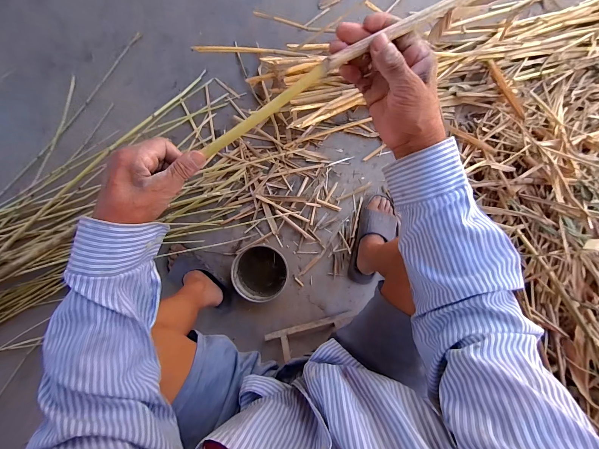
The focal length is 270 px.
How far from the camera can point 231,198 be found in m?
0.84

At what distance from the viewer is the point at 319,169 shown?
2.771 feet

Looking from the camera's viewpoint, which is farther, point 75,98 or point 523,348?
point 75,98

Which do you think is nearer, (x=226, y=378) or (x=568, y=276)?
(x=226, y=378)

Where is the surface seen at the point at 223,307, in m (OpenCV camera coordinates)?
(-0.228, 0.249, 0.821)

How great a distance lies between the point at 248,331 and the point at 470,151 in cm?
87.3

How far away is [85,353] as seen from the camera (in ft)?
0.90

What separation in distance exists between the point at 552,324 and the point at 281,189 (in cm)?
81.9

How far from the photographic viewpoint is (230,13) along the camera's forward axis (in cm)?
83.5

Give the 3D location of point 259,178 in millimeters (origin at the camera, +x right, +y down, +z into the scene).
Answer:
(-122, -138, 830)

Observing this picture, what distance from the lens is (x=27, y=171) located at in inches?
32.87

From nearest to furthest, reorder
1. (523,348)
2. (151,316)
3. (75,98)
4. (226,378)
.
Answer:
(523,348) < (151,316) < (226,378) < (75,98)

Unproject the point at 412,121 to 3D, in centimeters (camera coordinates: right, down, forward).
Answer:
(11.7, -10.7, 28.4)

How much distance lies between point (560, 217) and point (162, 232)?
992 mm

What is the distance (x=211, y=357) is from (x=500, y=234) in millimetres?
465

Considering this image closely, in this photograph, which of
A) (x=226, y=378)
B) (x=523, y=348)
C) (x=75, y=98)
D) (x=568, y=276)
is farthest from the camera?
(x=75, y=98)

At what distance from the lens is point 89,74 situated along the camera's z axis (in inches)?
32.89

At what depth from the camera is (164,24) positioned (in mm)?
839

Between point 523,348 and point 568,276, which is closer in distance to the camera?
point 523,348

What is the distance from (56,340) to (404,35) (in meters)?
0.47

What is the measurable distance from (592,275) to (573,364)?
0.803 ft

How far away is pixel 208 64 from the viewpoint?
83.1 centimetres

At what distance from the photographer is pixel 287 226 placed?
0.85m
